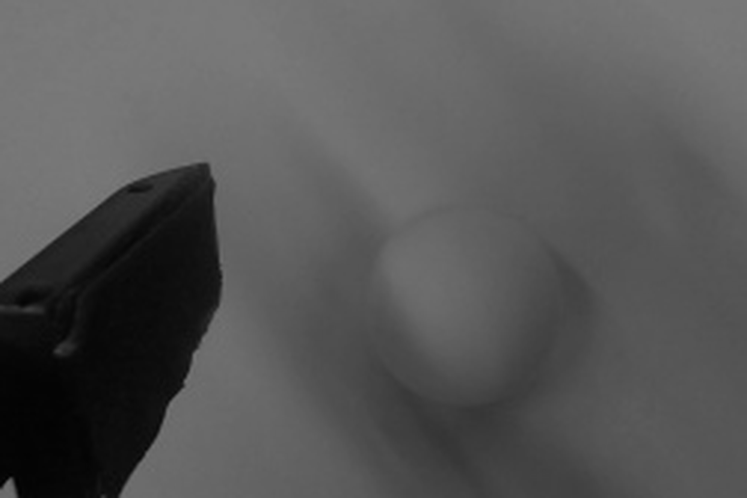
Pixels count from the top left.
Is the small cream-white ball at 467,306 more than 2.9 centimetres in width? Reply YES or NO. YES
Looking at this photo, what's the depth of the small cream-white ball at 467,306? 12.2 centimetres
